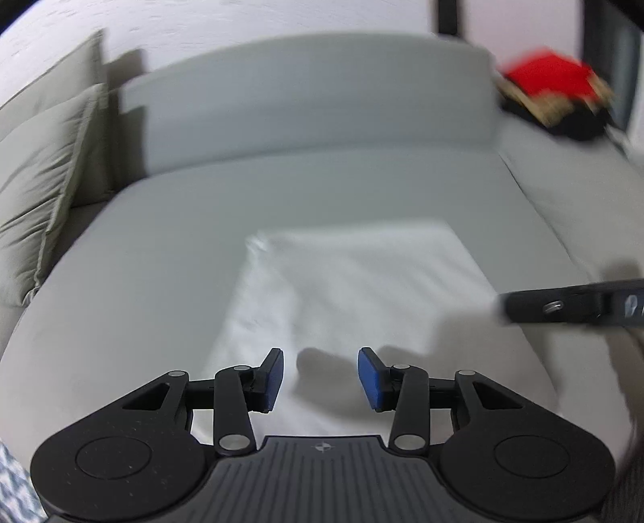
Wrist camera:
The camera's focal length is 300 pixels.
Question: Where in the image can you see the grey sofa seat? If something is missing from the image, reply 'not visible'.
Answer: 161,250

Question: If I'm looking through this camera, how far away is the white folded garment near 354,290 (millimetres)? Number only. If something is missing from the image, reply 'not visible'.
Answer: 268

Question: From where this photo was taken, how far away is the surface at 238,73 (millimetres)? Number only.
Answer: 467

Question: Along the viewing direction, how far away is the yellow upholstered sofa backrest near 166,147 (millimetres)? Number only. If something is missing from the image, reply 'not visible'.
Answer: not visible

Question: If you measured straight from the sofa backrest near 314,101 to the surface at 100,292 with a ruler, what would you get (millimetres)? Number only. If something is missing from the image, reply 'not visible'.
Answer: 480

